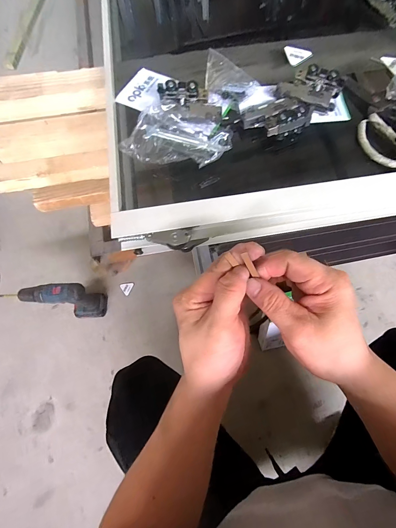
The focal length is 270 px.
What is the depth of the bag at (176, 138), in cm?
36.3
